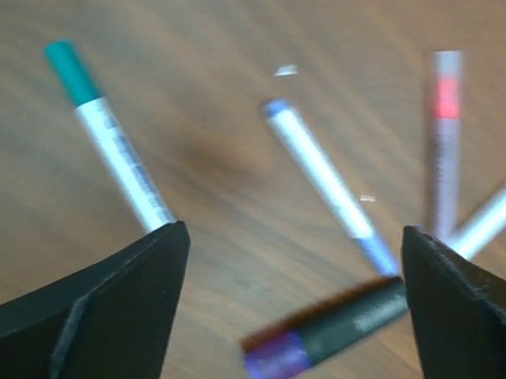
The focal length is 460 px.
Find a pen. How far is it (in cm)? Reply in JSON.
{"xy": [94, 113], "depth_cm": 22.2}
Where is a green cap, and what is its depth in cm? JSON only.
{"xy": [69, 66], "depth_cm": 21.7}
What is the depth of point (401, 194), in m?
0.275
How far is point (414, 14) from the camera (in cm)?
26.1
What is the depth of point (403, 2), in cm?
25.8
